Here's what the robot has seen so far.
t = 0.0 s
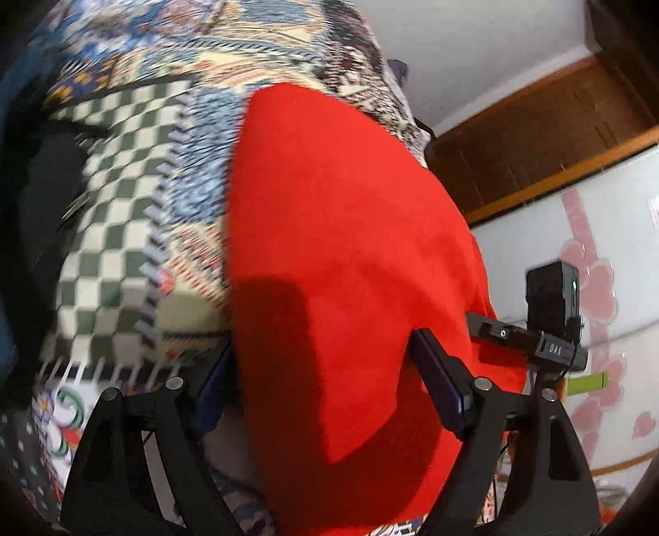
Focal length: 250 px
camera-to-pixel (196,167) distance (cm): 12.0
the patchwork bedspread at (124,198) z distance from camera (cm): 10.0
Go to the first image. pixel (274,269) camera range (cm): 9.4
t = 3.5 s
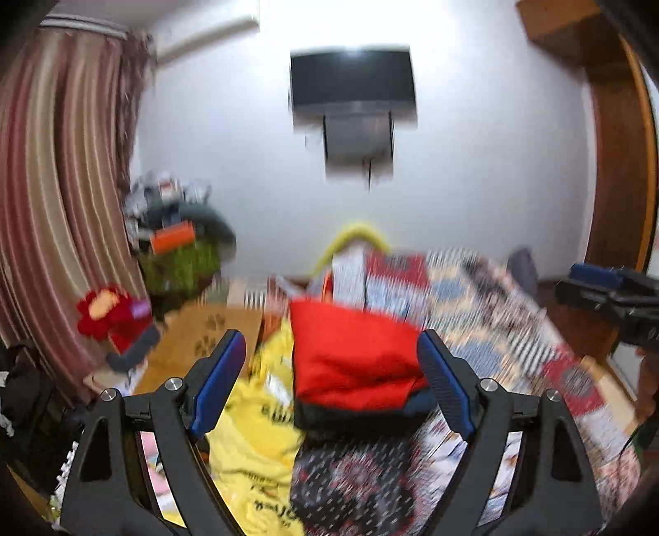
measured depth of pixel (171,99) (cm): 130.3
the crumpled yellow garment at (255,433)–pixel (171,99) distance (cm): 208.6
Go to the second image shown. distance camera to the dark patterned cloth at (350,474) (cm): 30.0
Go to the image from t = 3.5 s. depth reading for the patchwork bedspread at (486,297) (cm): 69.0
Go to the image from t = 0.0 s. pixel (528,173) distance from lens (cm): 124.8
